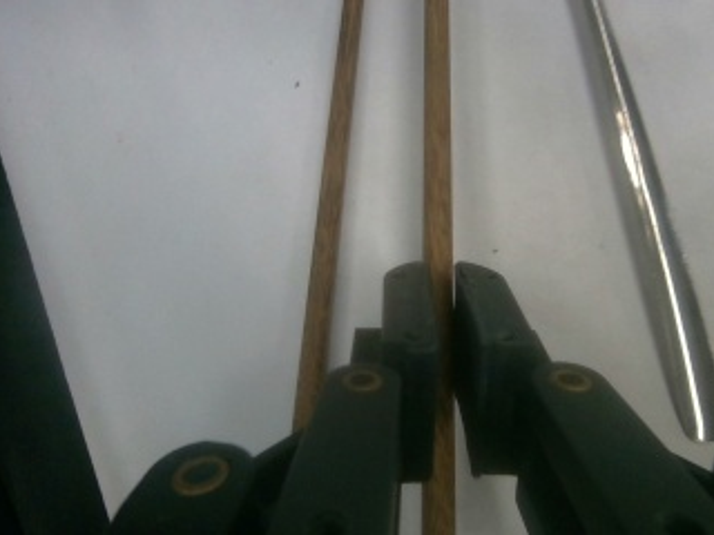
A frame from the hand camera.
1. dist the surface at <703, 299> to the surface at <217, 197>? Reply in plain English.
I'd say 13.1 centimeters.
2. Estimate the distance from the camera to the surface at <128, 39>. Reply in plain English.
Estimated at 15.2 centimeters.
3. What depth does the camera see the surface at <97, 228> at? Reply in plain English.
It's 14.3 centimeters away.
